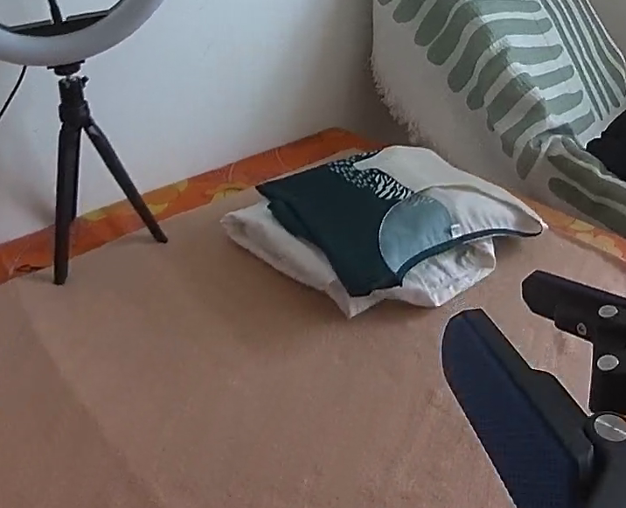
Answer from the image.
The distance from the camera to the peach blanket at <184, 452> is 331 mm.
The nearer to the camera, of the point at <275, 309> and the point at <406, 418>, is the point at <406, 418>.
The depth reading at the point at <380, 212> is 494 mm.
